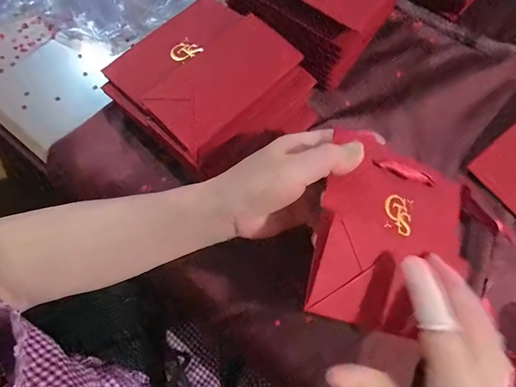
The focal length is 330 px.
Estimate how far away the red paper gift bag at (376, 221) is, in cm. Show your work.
Edge pixels: (371, 132), (340, 321)
Physical span ≈ 14.6 cm
Span in the image = sqrt((371 - 340)^2 + (321 - 132)^2) = 192 px
Distance = focal length * physical span / span in the image = 330 * 14.6 / 192 = 25.1 cm
